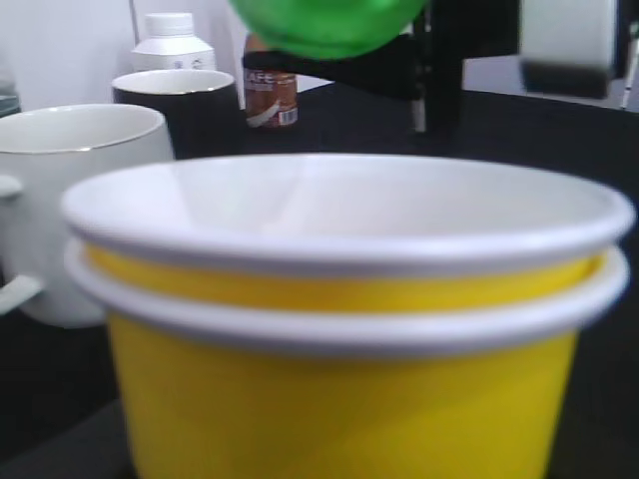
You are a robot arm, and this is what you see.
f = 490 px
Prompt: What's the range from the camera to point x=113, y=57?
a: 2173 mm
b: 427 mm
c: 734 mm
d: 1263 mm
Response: b

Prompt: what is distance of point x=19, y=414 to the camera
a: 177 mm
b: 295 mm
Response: a

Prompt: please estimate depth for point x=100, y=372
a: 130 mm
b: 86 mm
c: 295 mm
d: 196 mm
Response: d

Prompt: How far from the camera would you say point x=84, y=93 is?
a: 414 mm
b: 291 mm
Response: a

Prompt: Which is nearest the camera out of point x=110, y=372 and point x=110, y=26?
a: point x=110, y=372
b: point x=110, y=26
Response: a

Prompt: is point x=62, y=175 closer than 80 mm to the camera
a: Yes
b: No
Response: b

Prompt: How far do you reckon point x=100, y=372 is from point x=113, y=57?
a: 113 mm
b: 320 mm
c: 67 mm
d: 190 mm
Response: b

